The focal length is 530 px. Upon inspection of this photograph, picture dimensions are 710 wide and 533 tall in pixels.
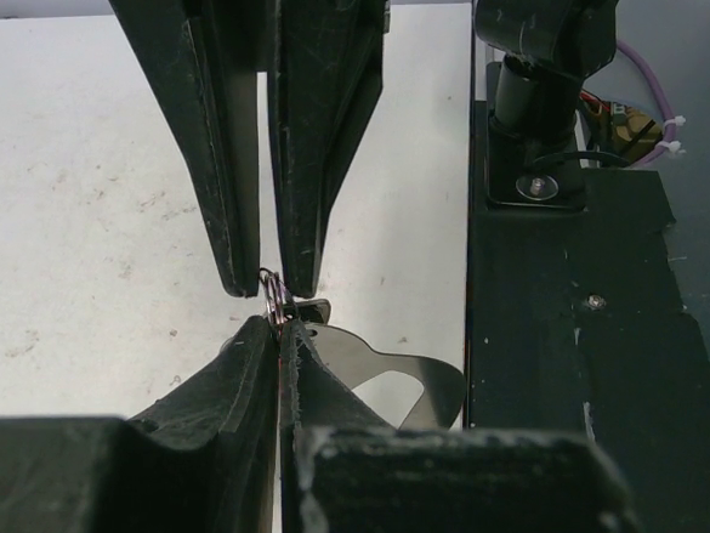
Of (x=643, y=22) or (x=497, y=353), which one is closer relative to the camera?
(x=497, y=353)

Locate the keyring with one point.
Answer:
(274, 296)

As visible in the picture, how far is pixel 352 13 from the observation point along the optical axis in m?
0.114

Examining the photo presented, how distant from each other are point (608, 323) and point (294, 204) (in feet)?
0.923

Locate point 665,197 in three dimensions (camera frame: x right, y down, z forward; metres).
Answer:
(0.228, -0.051, 0.414)

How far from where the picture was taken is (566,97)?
41.6 cm

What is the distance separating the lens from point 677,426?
0.998 ft

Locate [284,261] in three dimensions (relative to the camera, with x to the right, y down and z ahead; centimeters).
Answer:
(-1.9, -0.1, 13.9)

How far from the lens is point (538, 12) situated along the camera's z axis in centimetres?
35.4

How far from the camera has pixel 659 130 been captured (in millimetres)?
465

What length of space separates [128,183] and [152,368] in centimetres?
20.1

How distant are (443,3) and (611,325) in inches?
19.79

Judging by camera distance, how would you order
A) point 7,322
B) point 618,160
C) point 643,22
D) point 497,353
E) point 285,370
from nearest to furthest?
point 285,370
point 497,353
point 7,322
point 618,160
point 643,22

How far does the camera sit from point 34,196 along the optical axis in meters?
0.454

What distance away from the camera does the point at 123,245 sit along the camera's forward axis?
40.9 cm

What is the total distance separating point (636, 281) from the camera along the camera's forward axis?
0.367m

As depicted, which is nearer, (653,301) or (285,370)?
(285,370)

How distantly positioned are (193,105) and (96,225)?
0.355m
